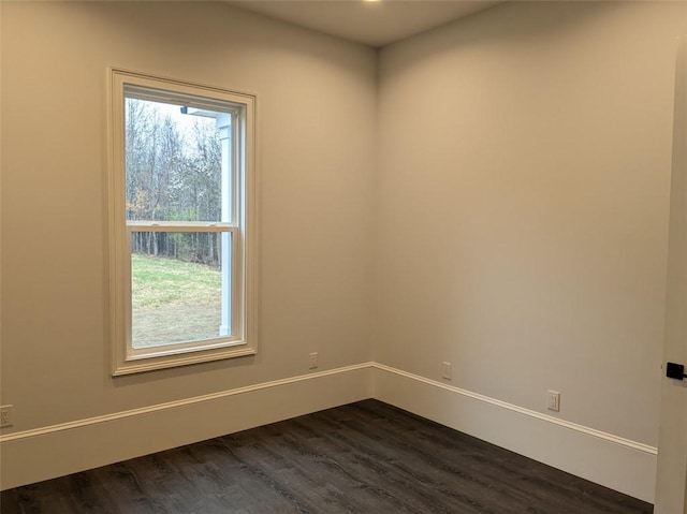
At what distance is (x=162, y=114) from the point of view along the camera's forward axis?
3301mm

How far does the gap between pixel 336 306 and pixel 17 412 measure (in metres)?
2.15

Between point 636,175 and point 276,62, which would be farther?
point 276,62

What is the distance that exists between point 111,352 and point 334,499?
59.0 inches

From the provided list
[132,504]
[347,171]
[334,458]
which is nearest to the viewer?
[132,504]

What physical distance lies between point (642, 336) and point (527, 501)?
103 centimetres

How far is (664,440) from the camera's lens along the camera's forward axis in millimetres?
2061

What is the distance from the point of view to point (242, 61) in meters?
3.52

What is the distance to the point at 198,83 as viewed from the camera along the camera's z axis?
3.32 meters

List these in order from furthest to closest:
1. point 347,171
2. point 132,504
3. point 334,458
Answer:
point 347,171 → point 334,458 → point 132,504

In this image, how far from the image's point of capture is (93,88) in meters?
2.96

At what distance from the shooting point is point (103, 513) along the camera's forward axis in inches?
101

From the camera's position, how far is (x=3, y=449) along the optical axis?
108 inches

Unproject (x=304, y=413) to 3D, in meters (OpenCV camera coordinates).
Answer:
(-0.29, 1.15, 3.94)

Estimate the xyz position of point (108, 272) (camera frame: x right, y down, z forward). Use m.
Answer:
(-1.34, 0.09, 3.05)

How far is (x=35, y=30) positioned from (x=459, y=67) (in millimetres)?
2541

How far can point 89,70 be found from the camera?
9.66ft

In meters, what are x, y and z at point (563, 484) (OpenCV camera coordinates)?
(1.20, 1.24, 2.92)

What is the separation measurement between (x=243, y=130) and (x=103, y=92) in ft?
2.91

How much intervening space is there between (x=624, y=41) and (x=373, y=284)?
2387mm

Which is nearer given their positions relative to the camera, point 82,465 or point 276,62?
point 82,465

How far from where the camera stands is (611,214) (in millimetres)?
2867

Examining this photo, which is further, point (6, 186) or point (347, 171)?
point (347, 171)
